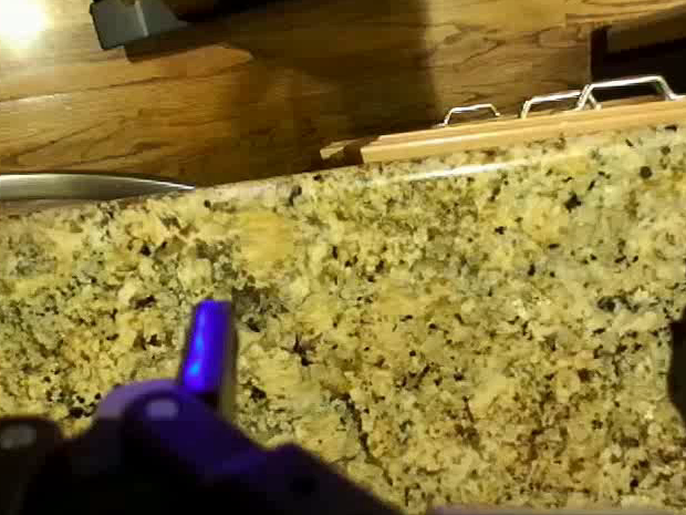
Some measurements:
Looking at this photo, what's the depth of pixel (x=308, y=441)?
61 cm.
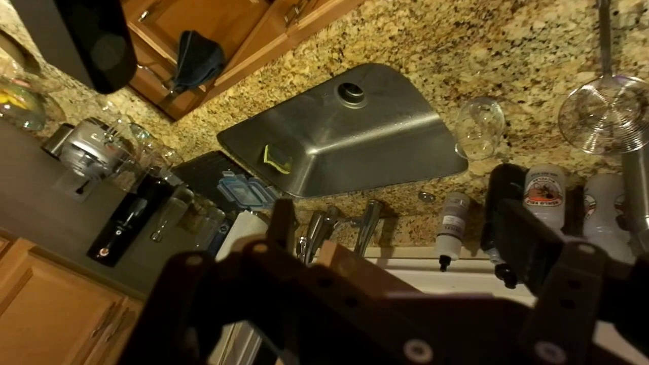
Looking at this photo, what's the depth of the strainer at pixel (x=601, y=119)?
65 cm.
